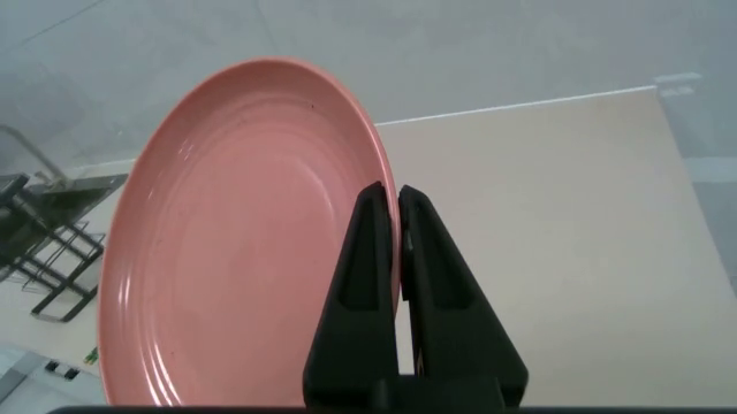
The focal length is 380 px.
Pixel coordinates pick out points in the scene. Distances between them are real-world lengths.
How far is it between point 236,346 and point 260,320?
1.6cm

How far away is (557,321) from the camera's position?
1.104 feet

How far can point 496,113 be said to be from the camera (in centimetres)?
63.4

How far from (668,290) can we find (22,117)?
1.725m

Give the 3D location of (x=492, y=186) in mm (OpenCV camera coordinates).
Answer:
(169, -29, 501)

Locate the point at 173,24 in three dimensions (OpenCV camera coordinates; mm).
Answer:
(-405, -388, 781)

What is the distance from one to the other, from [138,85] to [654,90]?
1.092 m

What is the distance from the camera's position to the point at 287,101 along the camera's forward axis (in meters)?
0.156

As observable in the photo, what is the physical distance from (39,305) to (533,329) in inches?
32.59

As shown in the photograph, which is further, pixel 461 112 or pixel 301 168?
pixel 461 112

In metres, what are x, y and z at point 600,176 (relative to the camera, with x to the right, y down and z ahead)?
(0.283, -0.039, 0.448)

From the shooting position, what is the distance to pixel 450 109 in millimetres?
703

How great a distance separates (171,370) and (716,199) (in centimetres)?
85.2

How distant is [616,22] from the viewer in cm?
52.3

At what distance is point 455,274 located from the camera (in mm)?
86

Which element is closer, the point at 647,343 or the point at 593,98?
the point at 647,343

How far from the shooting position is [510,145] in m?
0.554

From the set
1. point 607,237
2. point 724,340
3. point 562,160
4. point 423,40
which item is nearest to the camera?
point 724,340

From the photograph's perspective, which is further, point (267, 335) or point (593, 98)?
point (593, 98)

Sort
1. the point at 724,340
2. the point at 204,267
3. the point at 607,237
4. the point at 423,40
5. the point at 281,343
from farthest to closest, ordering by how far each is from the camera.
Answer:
the point at 423,40, the point at 607,237, the point at 724,340, the point at 204,267, the point at 281,343

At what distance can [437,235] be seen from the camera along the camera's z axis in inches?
3.79

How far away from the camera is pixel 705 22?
49.2 centimetres

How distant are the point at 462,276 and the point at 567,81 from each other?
63.7 centimetres
